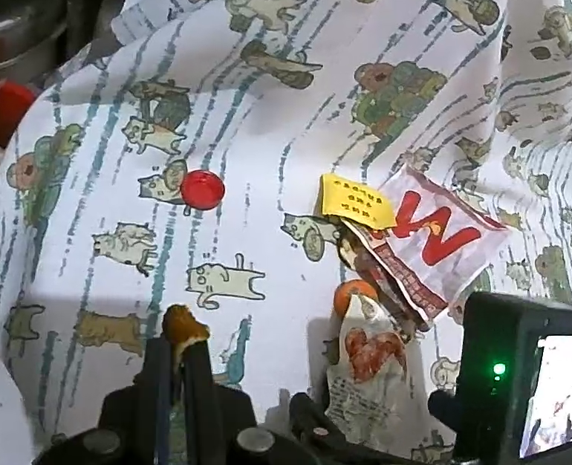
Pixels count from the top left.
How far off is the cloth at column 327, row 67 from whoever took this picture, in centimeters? 28.5
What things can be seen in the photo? patterned cloth, red round object, yellow piece, wrappers, black gripper parts
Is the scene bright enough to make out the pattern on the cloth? yes, it is clearly lit
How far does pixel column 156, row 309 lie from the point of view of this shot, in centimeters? 26.2
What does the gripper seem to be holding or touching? a small orange-brown piece at its tip
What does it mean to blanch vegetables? boil them briefly, then cool them in ice water
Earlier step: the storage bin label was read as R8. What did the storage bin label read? R8
